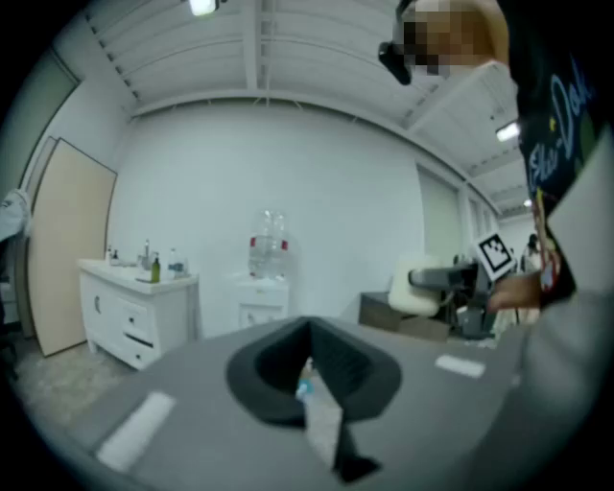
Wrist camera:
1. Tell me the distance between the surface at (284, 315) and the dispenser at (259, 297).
178 mm
